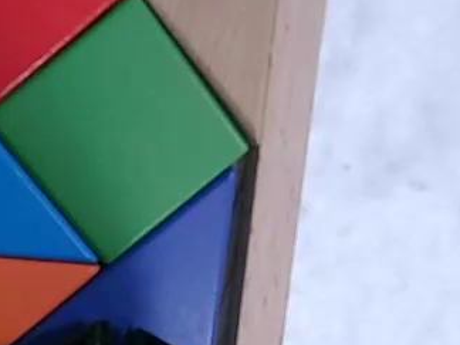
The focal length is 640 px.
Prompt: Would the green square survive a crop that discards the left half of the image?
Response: no

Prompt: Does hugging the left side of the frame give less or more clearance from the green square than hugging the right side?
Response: less

